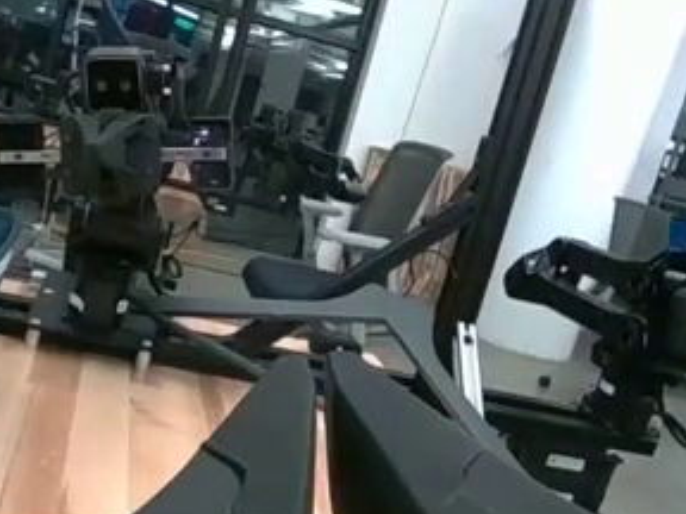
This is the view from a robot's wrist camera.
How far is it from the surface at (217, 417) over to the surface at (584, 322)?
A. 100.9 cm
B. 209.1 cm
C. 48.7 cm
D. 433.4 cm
C.
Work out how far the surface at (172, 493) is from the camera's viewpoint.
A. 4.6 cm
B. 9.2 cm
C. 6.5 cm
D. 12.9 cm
C.
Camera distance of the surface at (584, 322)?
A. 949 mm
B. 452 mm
A.
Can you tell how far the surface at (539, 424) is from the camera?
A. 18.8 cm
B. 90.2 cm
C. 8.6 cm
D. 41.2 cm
B.
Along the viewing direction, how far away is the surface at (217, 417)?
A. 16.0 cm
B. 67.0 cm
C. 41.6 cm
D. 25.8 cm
B.
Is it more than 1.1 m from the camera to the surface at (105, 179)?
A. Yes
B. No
B.
